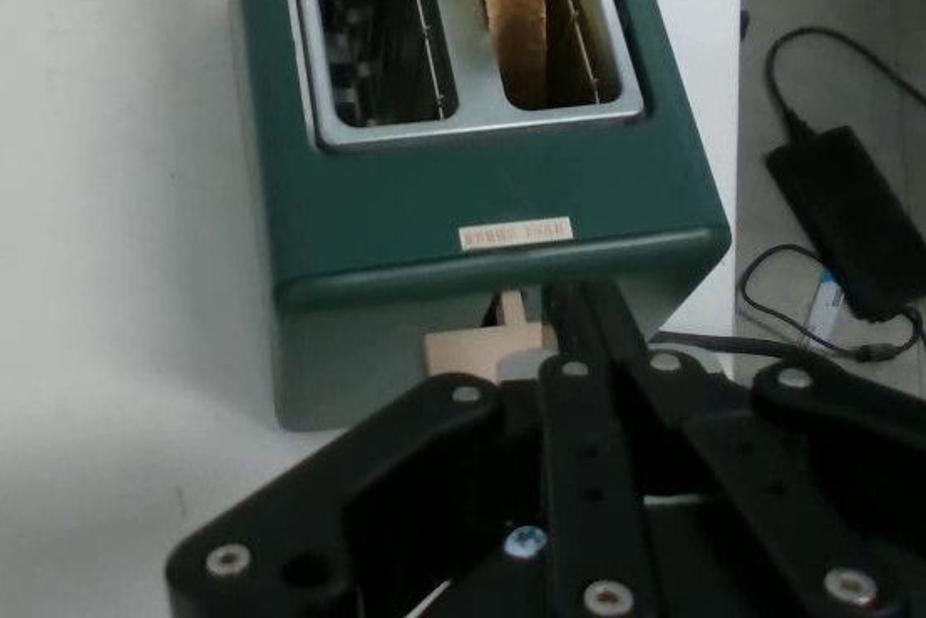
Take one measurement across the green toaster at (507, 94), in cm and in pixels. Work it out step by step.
Physical span ≈ 12.2 cm
Endpoints: (244, 124), (678, 75)
Span in pixels = √((678 − 244)² + (124 − 75)²) = 437 px
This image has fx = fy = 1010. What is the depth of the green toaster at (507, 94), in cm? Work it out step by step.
Distance from the camera = focal length × physical span / span in pixels = 1010 × 12.2 / 437 = 28.2 cm
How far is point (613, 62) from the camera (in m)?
0.286
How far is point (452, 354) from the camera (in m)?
0.259
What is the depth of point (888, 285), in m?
1.043
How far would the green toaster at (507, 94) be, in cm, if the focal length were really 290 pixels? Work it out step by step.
Distance from the camera = focal length × physical span / span in pixels = 290 × 12.2 / 437 = 8.1 cm
